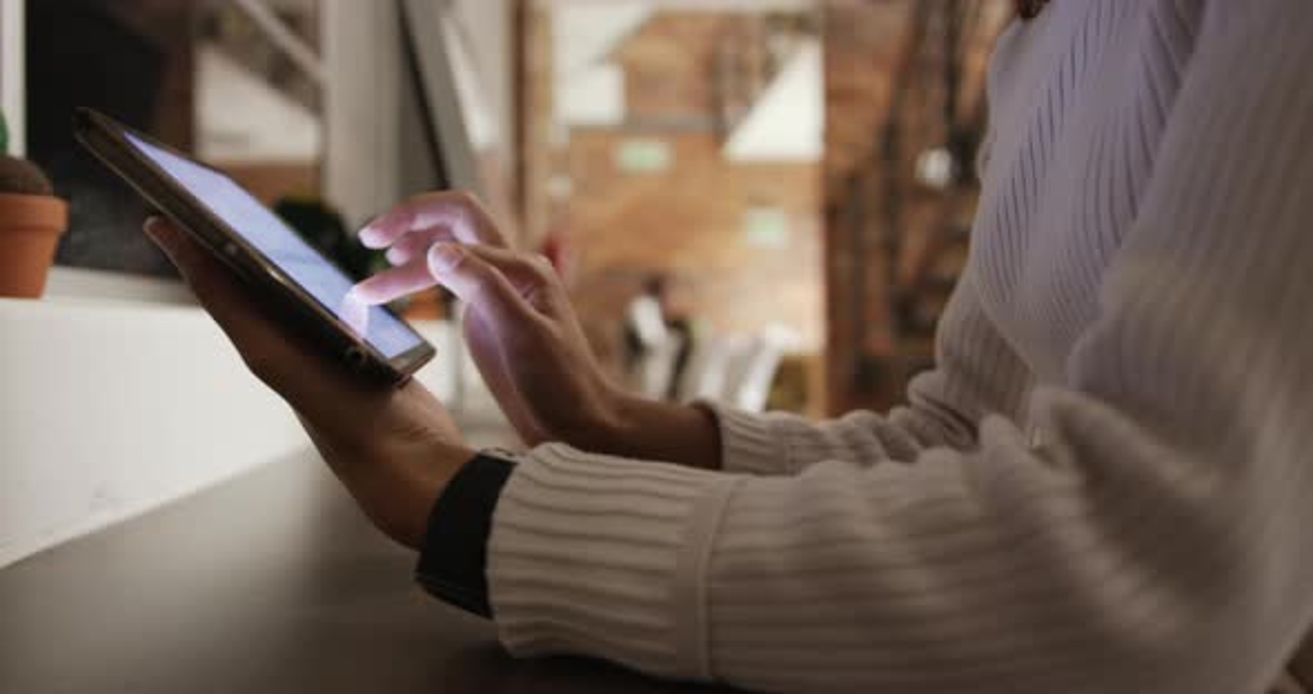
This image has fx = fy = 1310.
So how far away from us is the tablet in this picture? Answer: approximately 55.7 cm
